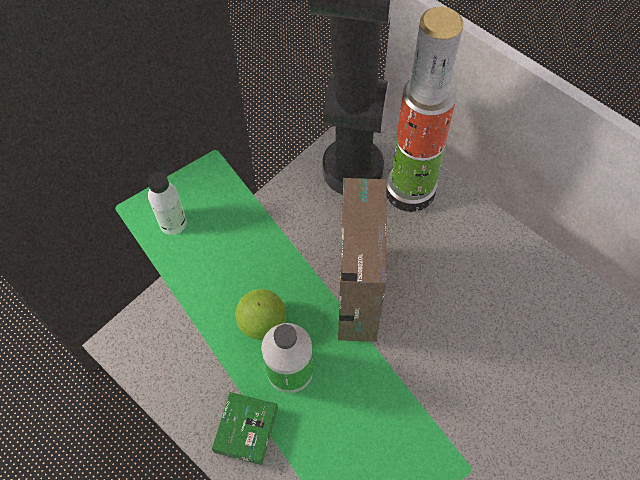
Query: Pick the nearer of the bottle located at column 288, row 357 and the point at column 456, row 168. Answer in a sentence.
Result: The closer one is the bottle located at column 288, row 357.
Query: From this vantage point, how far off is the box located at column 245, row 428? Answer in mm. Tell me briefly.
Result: About 1015 mm.
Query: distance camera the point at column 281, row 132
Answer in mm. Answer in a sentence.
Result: That's 2336 mm.
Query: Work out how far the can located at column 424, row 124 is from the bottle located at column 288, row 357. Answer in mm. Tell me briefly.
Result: Roughly 369 mm in a straight line.
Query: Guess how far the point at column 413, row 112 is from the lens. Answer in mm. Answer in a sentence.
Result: The camera is 1000 mm from the point at column 413, row 112.
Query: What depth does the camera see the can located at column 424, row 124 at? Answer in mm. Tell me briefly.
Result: 1011 mm, roughly.
